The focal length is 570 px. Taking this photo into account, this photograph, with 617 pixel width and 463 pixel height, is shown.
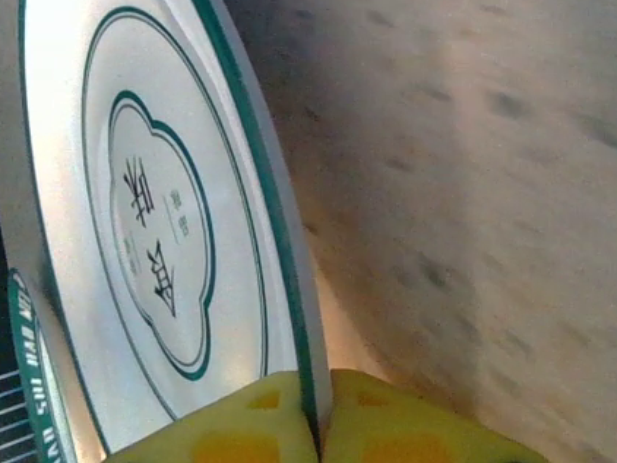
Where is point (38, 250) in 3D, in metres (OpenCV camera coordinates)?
(-0.168, 0.012, 0.358)

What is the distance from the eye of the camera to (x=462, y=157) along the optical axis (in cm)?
7.1

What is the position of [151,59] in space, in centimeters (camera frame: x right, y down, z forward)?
(-3.6, -4.0, 12.9)

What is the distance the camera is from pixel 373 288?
0.302 ft

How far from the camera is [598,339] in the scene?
6.2 centimetres

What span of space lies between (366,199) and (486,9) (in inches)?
1.35

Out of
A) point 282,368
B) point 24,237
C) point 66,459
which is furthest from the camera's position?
point 24,237

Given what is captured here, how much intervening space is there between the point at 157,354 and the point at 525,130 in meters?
0.14

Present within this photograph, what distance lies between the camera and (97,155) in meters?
0.18

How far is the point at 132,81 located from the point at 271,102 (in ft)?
0.18

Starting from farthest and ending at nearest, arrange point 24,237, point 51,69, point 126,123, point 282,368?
point 24,237 > point 51,69 > point 126,123 > point 282,368

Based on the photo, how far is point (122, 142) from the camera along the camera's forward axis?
0.527 ft

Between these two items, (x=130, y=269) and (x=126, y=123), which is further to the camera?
(x=130, y=269)

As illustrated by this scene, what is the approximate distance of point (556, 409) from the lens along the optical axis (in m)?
0.07

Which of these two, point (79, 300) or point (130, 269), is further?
point (79, 300)

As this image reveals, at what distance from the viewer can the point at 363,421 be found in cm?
7.4

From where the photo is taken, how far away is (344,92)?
0.285ft

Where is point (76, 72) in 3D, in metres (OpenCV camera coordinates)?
(-0.070, -0.048, 0.169)

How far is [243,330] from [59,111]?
0.11 metres

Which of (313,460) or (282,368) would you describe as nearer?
(313,460)

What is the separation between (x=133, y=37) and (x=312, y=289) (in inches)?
3.54

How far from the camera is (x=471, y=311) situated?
0.08 metres

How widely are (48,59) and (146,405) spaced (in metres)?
0.12
